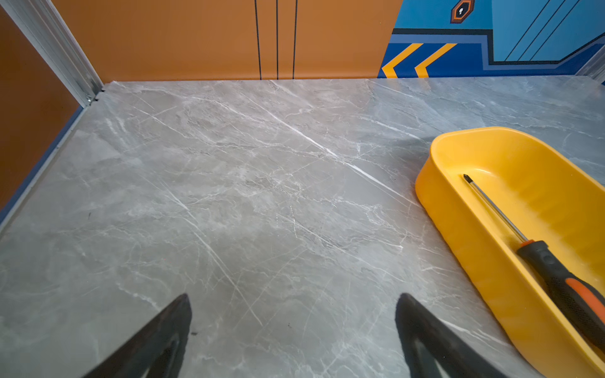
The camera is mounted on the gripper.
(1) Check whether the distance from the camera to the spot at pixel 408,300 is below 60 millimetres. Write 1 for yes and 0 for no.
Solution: 0
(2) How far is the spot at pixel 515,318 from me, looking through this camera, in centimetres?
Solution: Maybe 18.1 centimetres.
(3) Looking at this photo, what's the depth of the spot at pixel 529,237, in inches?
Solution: Roughly 10.2 inches from the viewpoint.
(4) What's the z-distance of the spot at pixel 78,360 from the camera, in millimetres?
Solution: Maybe 171 millimetres.
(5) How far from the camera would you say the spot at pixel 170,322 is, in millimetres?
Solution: Roughly 76 millimetres.
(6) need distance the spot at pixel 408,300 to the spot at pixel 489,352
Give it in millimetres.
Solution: roughly 185 millimetres
